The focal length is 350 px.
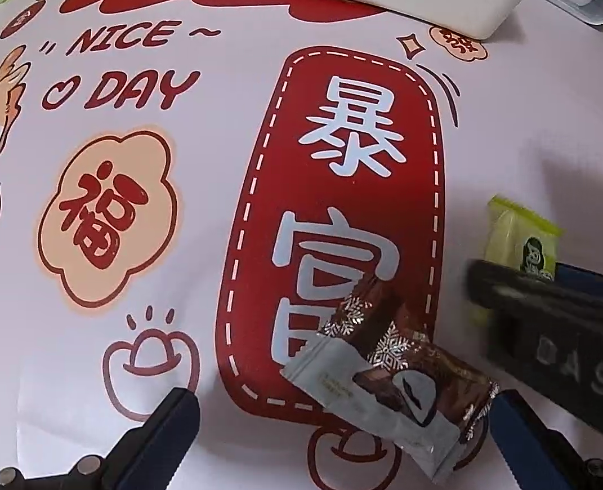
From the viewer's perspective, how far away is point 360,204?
158 mm

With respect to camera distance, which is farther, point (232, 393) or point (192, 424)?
point (232, 393)

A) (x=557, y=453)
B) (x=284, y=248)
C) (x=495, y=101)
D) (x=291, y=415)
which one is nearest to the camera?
(x=557, y=453)

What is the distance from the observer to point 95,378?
0.401 ft

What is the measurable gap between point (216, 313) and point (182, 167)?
0.072 metres

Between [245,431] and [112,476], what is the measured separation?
6.8cm

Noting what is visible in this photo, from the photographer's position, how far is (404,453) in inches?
4.74

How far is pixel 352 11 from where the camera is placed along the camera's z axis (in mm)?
215

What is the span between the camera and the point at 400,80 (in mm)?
190

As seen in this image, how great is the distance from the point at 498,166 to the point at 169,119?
0.604 ft

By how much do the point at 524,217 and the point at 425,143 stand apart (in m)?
0.065

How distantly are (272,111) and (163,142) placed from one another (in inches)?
2.28

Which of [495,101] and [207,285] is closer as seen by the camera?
[207,285]

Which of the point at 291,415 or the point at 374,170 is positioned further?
the point at 374,170

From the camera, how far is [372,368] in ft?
0.396

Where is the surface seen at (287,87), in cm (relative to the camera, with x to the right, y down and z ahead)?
(-1.0, -8.9, 18.0)

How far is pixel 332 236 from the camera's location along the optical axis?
0.496 feet

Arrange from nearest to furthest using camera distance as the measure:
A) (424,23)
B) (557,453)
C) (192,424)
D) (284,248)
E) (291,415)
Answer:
(557,453) → (192,424) → (291,415) → (284,248) → (424,23)

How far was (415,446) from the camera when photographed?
111 mm

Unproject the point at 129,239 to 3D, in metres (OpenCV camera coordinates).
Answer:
(-0.078, -0.005, 0.144)

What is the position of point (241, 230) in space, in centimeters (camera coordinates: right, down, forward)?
(-2.6, -0.7, 14.9)

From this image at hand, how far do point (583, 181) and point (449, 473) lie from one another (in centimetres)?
21.4

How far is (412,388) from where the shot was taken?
0.380 ft
